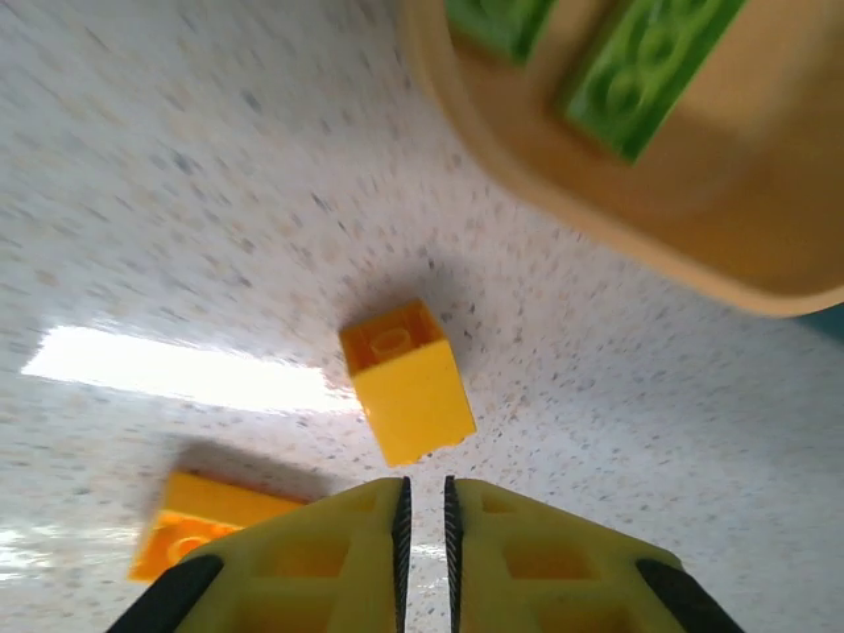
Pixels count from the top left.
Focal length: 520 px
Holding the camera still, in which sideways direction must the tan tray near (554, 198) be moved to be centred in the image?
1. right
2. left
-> 2
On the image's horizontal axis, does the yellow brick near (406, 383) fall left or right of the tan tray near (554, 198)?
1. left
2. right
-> 1
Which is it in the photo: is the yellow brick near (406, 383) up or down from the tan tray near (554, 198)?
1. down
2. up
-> 1
